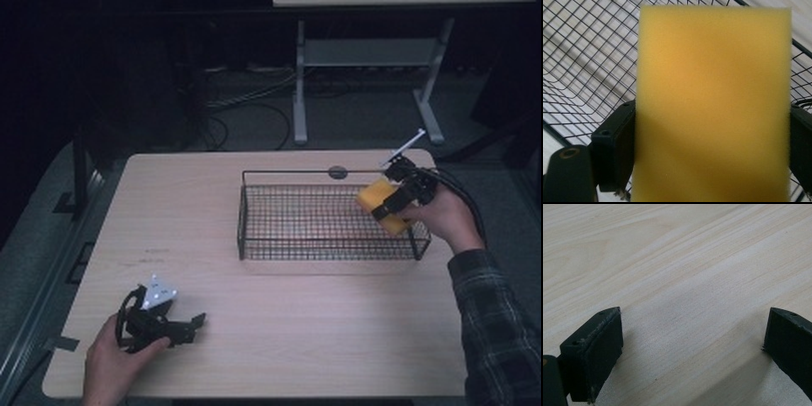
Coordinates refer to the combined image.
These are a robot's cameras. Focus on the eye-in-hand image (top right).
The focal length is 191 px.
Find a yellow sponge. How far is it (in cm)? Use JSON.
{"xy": [713, 106], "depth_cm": 8.0}
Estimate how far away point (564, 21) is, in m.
0.207
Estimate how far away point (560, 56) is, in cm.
20.3
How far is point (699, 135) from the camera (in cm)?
8.0
